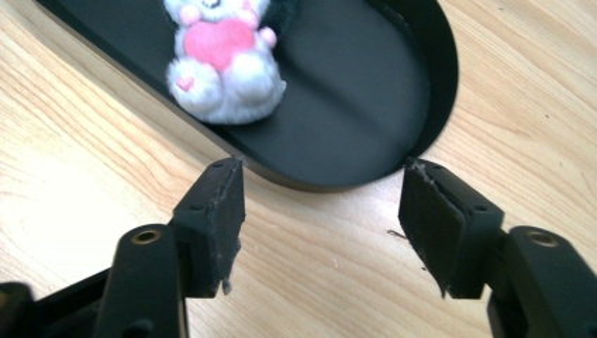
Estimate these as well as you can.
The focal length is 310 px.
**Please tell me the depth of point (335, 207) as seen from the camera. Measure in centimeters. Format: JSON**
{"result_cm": 18.2}

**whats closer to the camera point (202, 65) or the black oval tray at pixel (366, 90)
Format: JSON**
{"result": "point (202, 65)"}

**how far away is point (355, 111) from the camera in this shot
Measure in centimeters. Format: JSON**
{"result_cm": 19.4}

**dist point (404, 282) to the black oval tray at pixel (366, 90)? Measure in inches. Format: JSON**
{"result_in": 4.7}

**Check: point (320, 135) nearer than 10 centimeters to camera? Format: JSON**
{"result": false}

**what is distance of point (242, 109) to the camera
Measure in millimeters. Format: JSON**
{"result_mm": 153}

